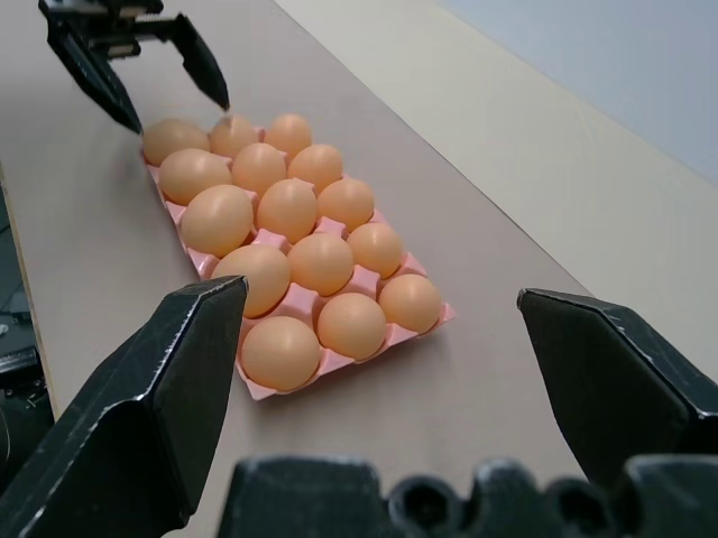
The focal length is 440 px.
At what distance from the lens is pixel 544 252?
0.39 metres

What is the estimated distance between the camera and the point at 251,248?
0.845 feet

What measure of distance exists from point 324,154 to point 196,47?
5.04 inches

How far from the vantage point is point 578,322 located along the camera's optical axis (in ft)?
0.26

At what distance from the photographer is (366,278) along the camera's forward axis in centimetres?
28.2

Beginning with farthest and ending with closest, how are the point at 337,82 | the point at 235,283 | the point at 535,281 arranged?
the point at 337,82
the point at 535,281
the point at 235,283

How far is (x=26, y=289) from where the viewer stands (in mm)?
255

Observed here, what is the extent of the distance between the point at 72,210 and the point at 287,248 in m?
0.16

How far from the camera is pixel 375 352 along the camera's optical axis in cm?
25.5

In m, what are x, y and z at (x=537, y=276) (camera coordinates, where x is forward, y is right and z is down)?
(0.368, 0.154, 0.006)

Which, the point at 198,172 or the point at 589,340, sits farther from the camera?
the point at 198,172

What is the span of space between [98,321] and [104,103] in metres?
0.14

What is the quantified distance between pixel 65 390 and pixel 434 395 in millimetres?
198

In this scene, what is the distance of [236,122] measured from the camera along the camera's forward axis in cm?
34.9

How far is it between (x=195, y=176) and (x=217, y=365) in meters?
0.24

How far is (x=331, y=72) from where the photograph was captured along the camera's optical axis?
1.826 ft

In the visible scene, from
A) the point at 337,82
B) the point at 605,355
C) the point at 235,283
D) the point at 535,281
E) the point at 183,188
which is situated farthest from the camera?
the point at 337,82

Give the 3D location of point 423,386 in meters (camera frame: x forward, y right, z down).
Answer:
(0.267, 0.042, 0.071)

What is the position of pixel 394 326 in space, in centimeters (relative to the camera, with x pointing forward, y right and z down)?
(26.3, 2.4, 3.5)

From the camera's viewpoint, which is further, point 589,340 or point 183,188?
point 183,188

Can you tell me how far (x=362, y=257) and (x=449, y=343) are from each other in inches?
3.23

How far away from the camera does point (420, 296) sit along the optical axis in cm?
27.1

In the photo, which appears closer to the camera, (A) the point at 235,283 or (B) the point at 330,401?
(A) the point at 235,283
